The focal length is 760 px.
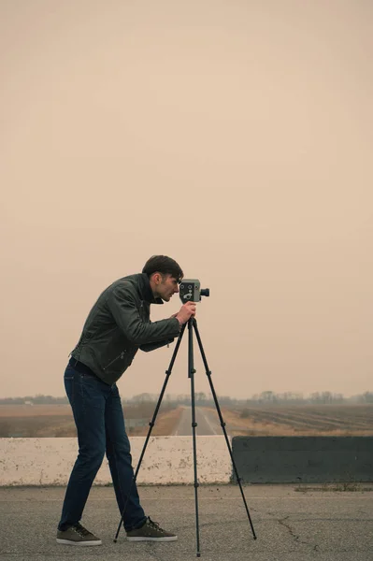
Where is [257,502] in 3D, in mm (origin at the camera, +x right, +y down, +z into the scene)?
(699, 2185, 7516)

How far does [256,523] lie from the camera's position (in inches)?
242

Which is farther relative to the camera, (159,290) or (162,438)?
(162,438)

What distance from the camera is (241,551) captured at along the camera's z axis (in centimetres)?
495

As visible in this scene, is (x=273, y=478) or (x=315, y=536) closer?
(x=315, y=536)

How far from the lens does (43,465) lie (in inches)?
361

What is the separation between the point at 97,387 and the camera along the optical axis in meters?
5.24

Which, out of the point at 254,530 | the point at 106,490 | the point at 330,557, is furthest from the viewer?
the point at 106,490

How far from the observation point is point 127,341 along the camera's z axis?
5.33m

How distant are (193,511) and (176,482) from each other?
2.40 m

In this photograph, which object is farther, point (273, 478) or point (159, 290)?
point (273, 478)

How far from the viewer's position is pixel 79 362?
208 inches

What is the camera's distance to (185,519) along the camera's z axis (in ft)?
20.8

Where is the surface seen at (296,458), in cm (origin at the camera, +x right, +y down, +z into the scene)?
(135, 218, 935)

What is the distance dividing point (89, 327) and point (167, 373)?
2.11 feet

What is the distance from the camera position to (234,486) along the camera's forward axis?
30.0 feet

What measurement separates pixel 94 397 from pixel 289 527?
76.1 inches

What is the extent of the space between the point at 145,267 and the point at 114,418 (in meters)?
1.10

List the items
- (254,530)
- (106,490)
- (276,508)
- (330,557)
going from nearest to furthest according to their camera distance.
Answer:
(330,557), (254,530), (276,508), (106,490)

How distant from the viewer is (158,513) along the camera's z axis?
6.74m

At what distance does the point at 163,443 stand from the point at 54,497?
5.56 ft

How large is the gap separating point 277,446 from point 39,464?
2.89 metres

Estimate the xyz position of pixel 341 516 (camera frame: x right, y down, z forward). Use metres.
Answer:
(1.32, 2.00, 6.48)
